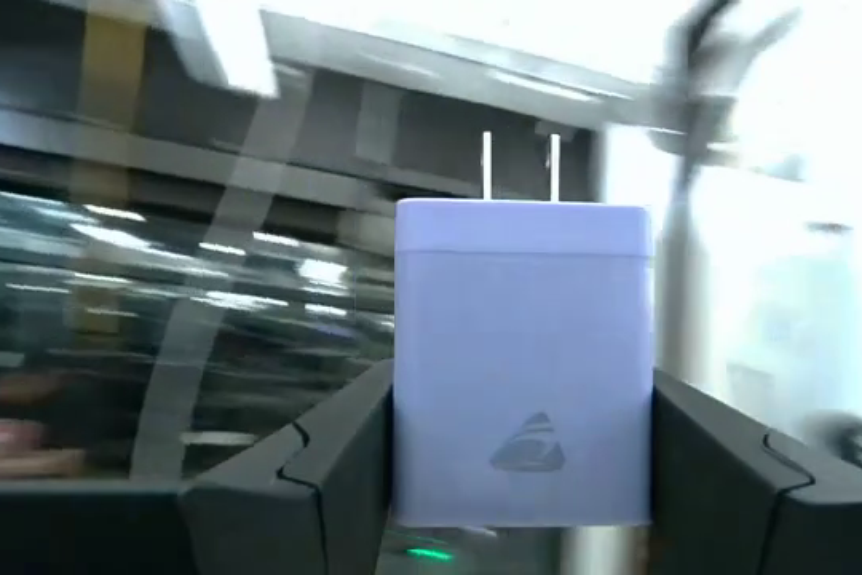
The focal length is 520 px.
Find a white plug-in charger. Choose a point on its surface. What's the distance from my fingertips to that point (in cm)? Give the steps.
Where the fingertips would meet: pixel (510, 383), depth ≈ 11.0 cm
White plug-in charger: pixel (524, 305), depth ≈ 8.2 cm
Ahead = object depth - fingertip depth = 8.2 - 11.0 = -2.8 cm
Right of the fingertips ≈ 0.0 cm
Down from the fingertips ≈ -1.7 cm
Distance = sqrt(ahead^2 + right^2 + down^2) = sqrt((-2.8)^2 + 0.0^2 + (-1.7)^2) = 3.3 cm
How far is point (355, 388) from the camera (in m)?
0.089
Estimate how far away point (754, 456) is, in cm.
6.6
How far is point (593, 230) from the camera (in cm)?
8.3
